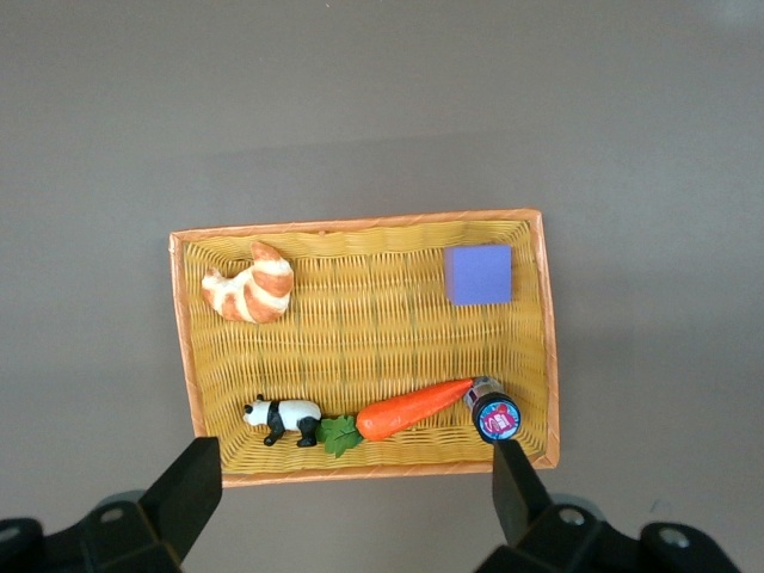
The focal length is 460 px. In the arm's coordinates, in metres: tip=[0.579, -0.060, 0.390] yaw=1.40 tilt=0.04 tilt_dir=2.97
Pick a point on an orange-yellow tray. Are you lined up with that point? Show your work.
Orange-yellow tray: pixel (543, 346)
Spot straight below the gripper: (378, 328)
Offset right in the image ≈ 0.179 m
Offset up in the image ≈ -0.017 m
Image right, in the arm's axes = (cos(yaw), sin(yaw)) = (cos(1.40), sin(1.40)) = (0.170, 0.985)
Image up, in the arm's axes = (-sin(yaw), cos(yaw)) = (-0.985, 0.170)
Move = offset right × image right + offset up × image up = 0.179 × (0.170, 0.985) + (-0.017) × (-0.985, 0.170) = (0.047, 0.173) m
Target = tip + move = (0.579, -0.060) + (0.047, 0.173) = (0.626, 0.113) m
Distance to move = √(0.047² + 0.173²) = 0.179 m
Lined up (within 0.02 m)? 0.179 ≥ 0.02, so no
